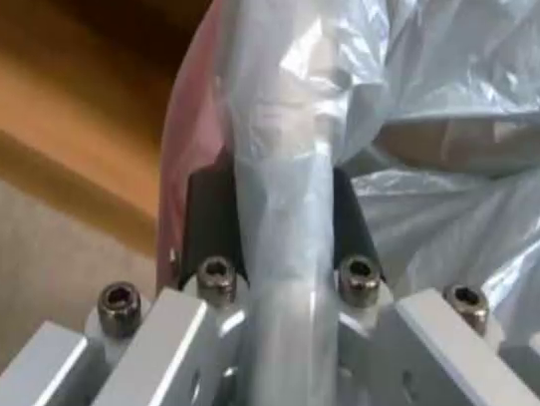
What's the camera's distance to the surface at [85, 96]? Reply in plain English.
It's about 52.4 centimetres away.
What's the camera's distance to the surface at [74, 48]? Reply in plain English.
It's about 54.5 centimetres away.
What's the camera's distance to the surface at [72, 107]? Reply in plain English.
It's about 50.4 centimetres away.
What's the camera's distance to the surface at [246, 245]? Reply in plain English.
It's about 10.9 centimetres away.
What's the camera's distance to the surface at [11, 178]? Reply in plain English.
It's about 47.8 centimetres away.
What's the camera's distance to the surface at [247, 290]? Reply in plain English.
It's about 10.4 centimetres away.
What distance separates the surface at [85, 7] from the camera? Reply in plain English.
Approximately 59.1 centimetres.
